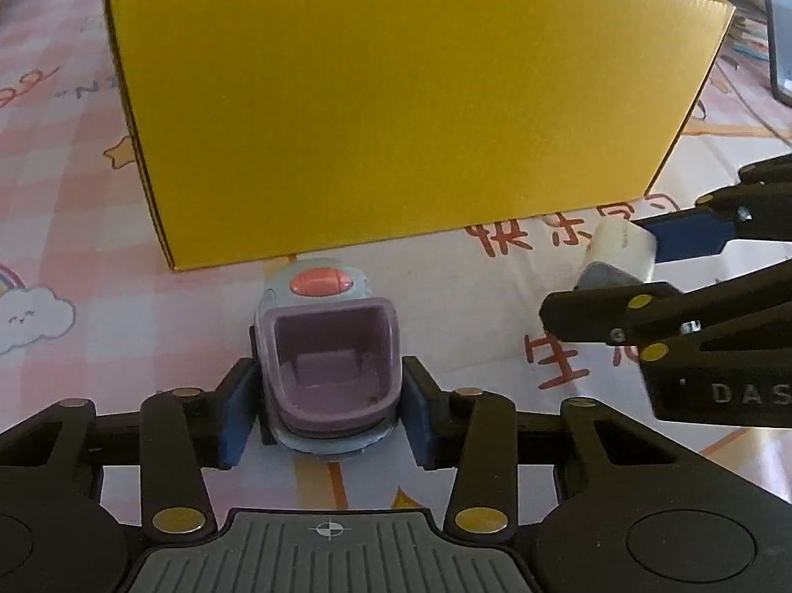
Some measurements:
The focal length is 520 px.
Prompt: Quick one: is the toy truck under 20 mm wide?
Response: no

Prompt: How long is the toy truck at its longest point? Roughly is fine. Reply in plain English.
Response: 54 mm or so.

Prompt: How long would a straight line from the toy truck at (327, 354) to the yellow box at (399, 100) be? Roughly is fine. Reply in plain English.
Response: Somewhere around 80 mm.

